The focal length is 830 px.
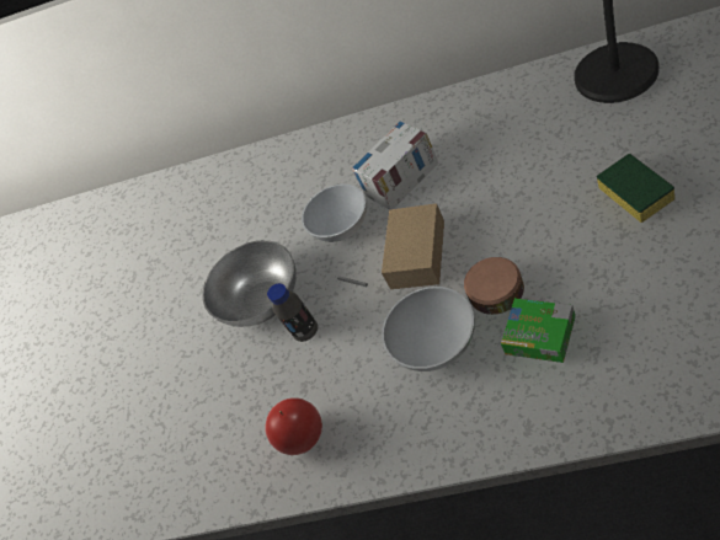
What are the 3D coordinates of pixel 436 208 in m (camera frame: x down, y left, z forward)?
(-0.097, -0.121, 1.314)

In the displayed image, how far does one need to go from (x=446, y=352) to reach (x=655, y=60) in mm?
626

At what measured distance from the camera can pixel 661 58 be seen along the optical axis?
1399 mm

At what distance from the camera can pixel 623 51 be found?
1.416m

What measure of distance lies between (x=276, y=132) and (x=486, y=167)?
1.697 feet

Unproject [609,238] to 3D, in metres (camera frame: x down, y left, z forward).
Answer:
(-0.047, -0.372, 1.222)

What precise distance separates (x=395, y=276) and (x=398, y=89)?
515 millimetres

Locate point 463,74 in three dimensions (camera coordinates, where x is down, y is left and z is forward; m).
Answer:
(-0.382, -0.202, 1.614)

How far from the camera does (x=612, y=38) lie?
1342mm

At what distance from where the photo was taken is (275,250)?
139.5cm

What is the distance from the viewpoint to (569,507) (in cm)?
195.2

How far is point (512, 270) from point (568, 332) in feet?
0.424

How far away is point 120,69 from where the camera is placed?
5.204 feet

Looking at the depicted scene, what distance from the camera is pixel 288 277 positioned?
138.2 cm

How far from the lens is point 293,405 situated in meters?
1.160

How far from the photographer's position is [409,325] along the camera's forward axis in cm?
124.4
